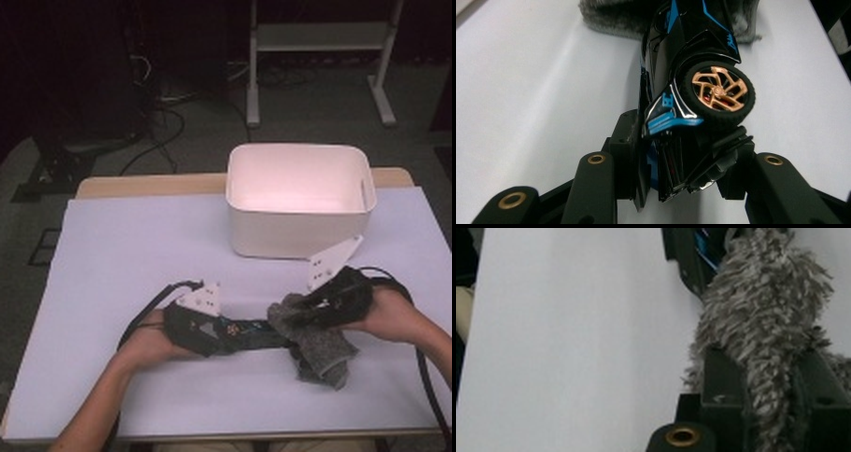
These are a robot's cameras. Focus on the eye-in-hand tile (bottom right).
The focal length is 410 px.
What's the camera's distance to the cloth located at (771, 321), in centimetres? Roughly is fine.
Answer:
About 9 centimetres from the camera.
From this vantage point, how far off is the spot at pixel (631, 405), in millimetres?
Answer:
Depth: 201 millimetres.
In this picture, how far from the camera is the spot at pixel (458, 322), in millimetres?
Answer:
Looks like 358 millimetres.
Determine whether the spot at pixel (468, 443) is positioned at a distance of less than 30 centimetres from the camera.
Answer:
Yes.
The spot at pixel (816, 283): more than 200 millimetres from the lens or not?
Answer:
No.
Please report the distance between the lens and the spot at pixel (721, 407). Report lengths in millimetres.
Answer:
Estimated at 74 millimetres.
